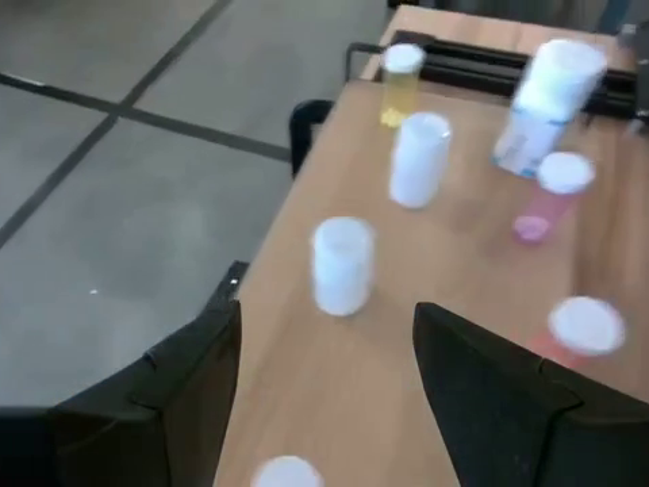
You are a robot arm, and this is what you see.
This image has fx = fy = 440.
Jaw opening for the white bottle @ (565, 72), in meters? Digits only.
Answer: 0.04
